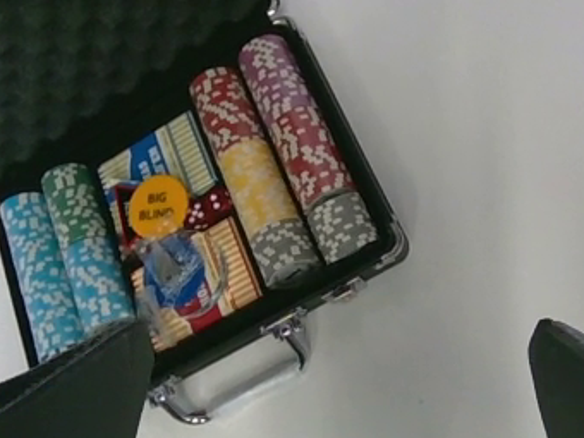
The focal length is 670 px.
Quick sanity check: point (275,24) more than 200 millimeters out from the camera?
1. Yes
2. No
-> 1. Yes
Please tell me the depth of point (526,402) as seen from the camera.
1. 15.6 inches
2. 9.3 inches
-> 1. 15.6 inches
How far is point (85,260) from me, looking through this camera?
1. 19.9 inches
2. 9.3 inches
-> 1. 19.9 inches
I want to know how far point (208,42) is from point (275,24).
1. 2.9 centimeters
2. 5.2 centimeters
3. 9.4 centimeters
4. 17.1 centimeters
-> 2. 5.2 centimeters
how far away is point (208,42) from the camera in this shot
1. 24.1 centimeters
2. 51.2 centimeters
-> 2. 51.2 centimeters
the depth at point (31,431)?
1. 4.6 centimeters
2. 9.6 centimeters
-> 2. 9.6 centimeters
